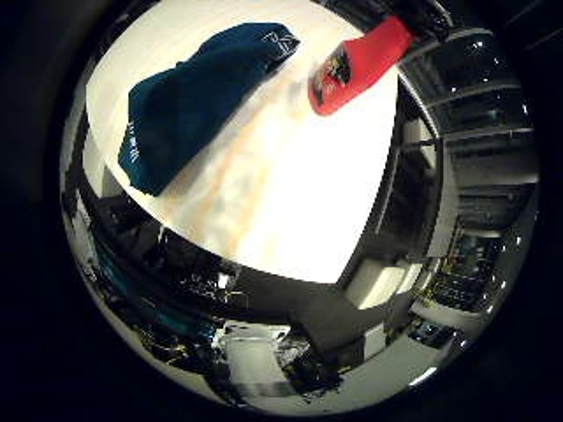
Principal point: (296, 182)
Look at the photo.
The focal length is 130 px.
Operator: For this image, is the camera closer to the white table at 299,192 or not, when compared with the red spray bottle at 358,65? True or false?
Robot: False.
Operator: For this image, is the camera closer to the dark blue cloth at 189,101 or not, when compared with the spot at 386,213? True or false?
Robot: True.
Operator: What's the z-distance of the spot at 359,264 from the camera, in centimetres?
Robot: Roughly 116.1 cm.
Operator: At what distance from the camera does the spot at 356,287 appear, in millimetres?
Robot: 969 mm.
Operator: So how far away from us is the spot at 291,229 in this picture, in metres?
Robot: I'd estimate 0.234 m.
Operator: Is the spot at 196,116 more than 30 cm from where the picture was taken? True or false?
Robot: False.
